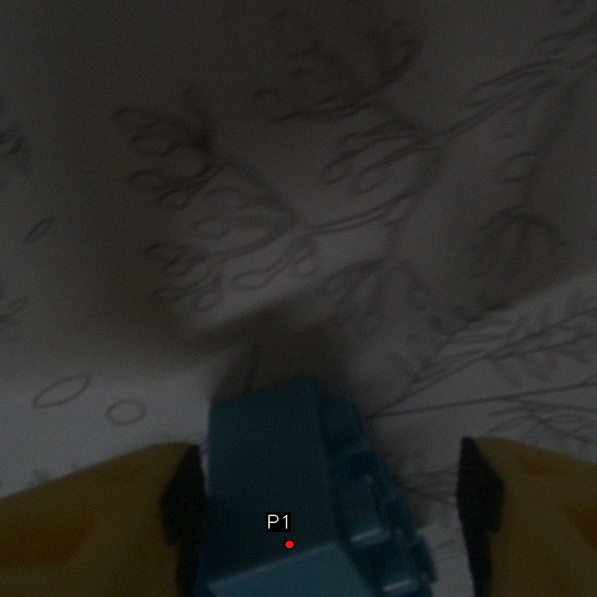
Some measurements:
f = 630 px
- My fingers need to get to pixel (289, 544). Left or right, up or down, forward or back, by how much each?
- The fingertips will meet pixel (289, 544) after a gripper-frame move of 0.006 meters to the left, 0.005 meters down and 0.009 meters back.
